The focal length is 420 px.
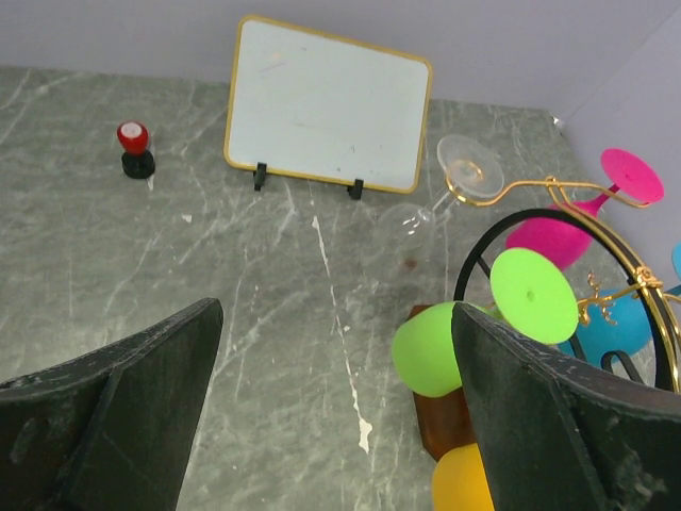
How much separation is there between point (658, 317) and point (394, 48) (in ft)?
1.907

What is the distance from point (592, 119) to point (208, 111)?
0.787 metres

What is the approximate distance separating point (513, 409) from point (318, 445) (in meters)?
0.424

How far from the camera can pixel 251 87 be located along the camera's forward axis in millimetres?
582

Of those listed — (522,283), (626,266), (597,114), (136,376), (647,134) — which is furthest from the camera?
(597,114)

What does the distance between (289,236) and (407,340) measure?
25.3cm

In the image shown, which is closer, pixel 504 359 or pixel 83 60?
pixel 504 359

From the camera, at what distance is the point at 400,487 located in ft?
1.553

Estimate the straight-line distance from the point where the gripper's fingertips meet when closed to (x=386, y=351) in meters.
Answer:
0.416

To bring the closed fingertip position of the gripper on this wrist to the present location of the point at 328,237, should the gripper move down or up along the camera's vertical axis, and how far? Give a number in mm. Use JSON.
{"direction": "up", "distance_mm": 48}

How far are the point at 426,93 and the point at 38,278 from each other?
0.585 meters

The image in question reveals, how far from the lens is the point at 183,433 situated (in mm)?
116

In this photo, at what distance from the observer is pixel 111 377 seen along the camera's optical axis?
80 mm

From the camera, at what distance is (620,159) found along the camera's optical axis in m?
0.445

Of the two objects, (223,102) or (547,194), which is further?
(547,194)

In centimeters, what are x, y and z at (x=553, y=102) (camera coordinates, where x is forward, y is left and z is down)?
(90.5, -47.0, -34.1)

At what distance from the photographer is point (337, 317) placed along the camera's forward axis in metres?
0.551

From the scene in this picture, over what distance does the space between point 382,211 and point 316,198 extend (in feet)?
0.349

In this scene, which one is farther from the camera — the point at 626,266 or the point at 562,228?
the point at 562,228

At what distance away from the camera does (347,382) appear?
1.685 ft

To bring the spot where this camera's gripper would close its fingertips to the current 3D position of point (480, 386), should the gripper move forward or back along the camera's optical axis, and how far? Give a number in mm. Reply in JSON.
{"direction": "back", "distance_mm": 37}

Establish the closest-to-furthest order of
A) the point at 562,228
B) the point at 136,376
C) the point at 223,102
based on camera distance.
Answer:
the point at 136,376, the point at 562,228, the point at 223,102

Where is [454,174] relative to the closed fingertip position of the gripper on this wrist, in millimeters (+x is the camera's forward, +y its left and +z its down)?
(210, -99, -92)

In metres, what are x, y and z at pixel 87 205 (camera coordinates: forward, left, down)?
(0.528, 0.322, -0.067)

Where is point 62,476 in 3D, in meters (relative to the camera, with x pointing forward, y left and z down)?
(0.067, 0.045, 0.036)

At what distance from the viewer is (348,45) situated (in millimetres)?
612

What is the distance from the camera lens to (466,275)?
54.0 cm
